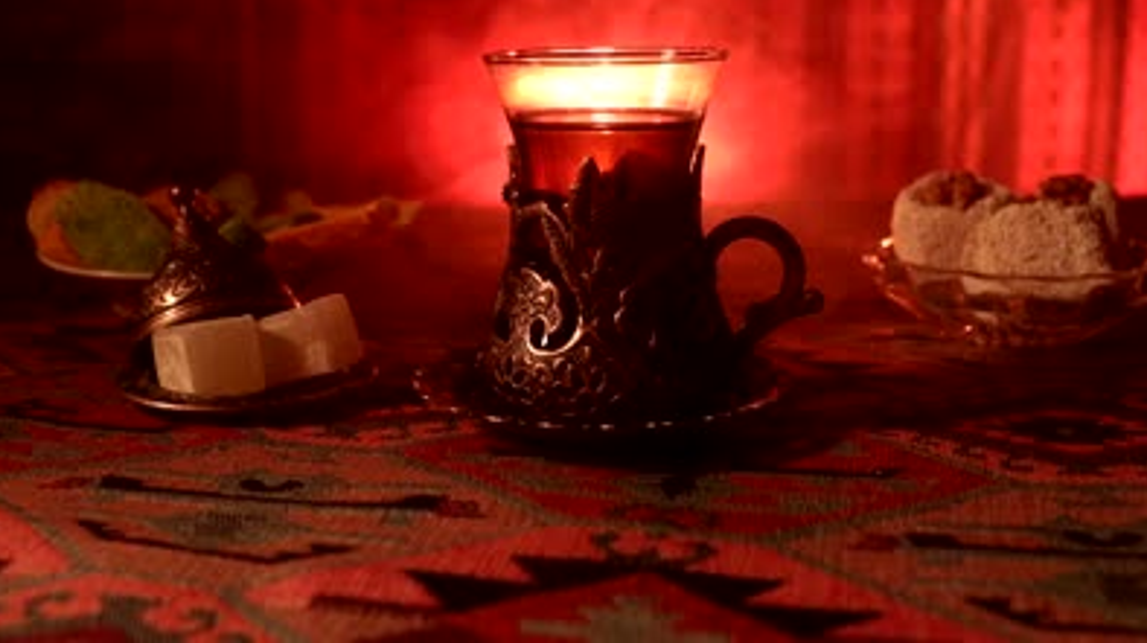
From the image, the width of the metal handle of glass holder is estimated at 1.2 inches.
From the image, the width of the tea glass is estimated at 2.8 inches.
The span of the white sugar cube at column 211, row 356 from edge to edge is 1.1 inches.
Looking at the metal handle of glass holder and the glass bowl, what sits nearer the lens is the metal handle of glass holder.
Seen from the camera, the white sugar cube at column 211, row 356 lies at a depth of 26.5 inches.
